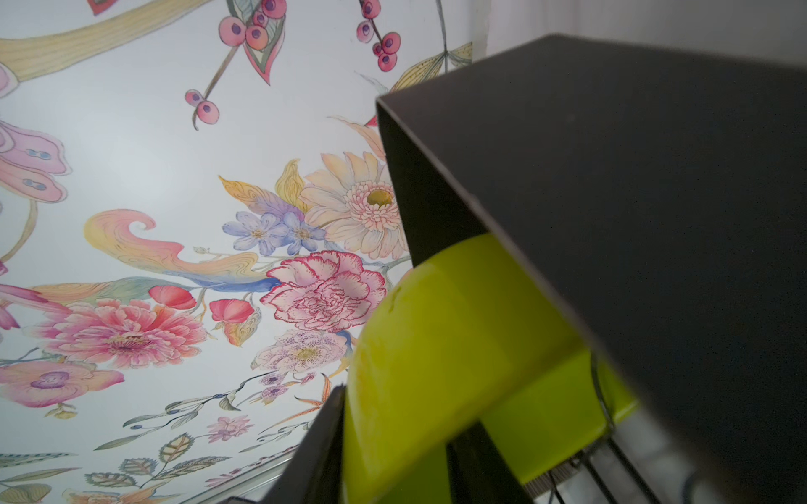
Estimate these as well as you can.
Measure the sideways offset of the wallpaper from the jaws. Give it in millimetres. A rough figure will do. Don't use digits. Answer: one hundred fifty-five millimetres to the left
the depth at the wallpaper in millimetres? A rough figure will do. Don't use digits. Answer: two hundred thirty-seven millimetres
